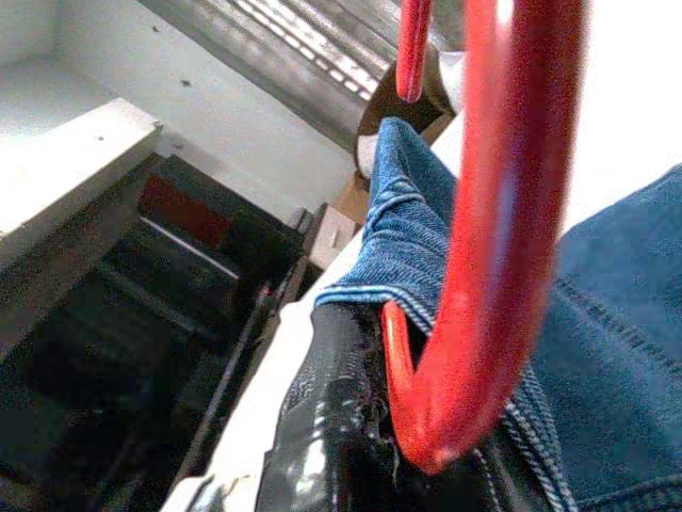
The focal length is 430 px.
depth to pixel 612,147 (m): 0.328
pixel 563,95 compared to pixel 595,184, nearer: pixel 563,95
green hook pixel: Not found
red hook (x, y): 480,234
